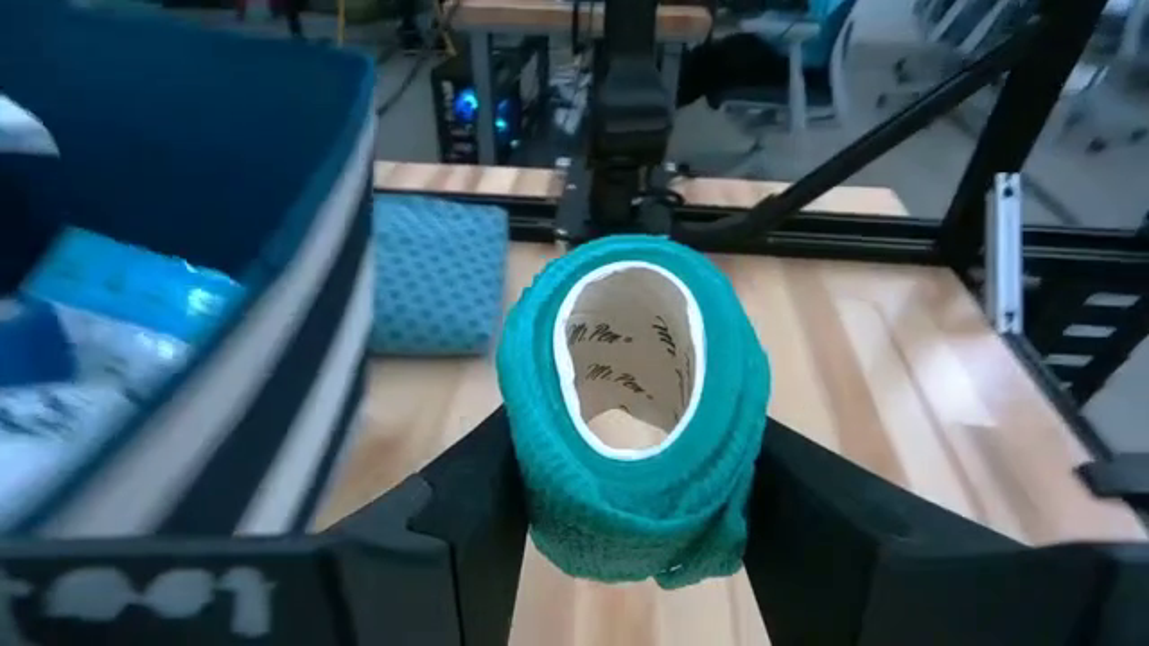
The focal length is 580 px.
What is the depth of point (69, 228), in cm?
35.8
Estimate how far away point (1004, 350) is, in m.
0.52
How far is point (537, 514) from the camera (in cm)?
8.4
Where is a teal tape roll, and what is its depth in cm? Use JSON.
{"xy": [629, 332], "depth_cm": 10.4}
